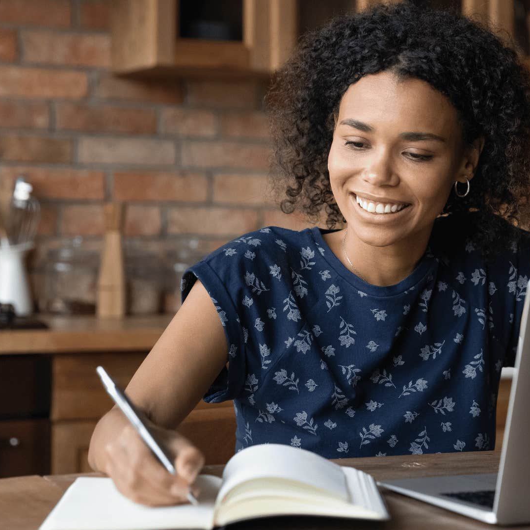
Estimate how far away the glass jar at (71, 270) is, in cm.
262.5
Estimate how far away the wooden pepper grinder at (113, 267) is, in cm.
255.7
